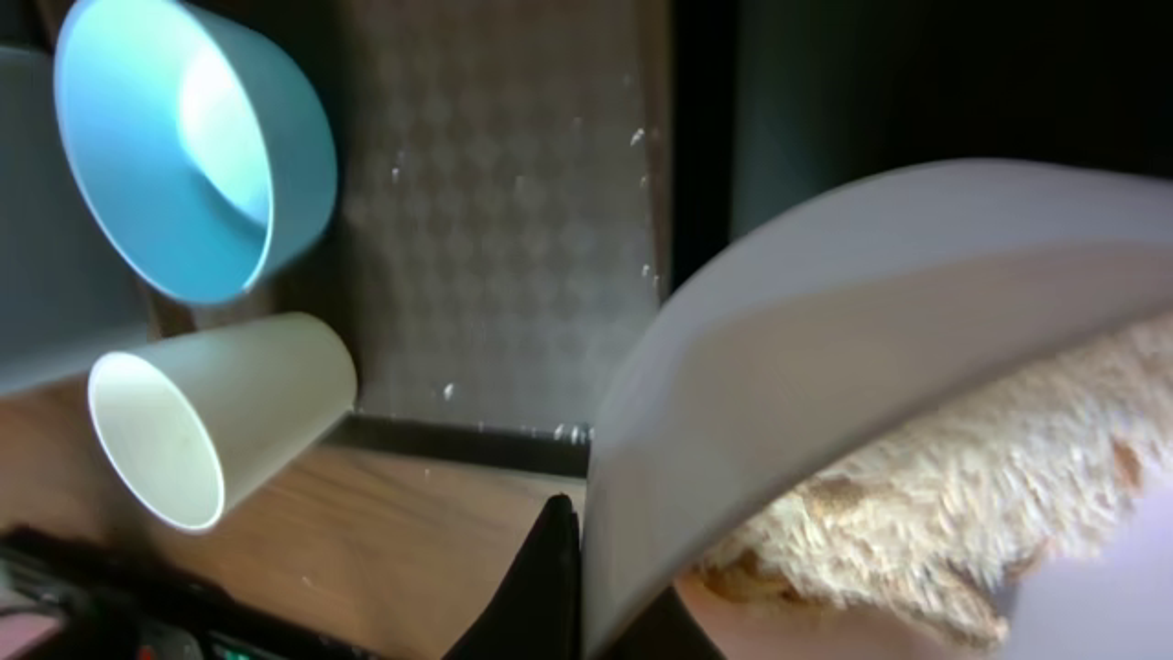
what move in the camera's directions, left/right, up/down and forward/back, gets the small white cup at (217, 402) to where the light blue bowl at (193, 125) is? left by 1.8 inches, up by 4.8 inches and forward by 2.2 inches
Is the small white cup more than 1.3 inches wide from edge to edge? yep
